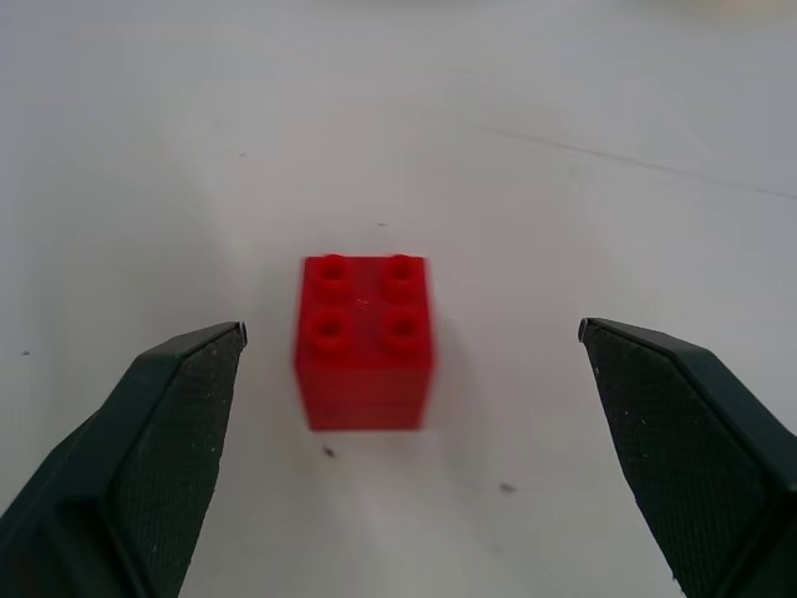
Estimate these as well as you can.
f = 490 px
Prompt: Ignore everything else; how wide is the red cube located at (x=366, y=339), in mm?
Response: 31 mm

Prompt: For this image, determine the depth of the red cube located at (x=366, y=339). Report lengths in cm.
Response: 11.3 cm

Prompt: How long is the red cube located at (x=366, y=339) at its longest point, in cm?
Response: 4.7 cm

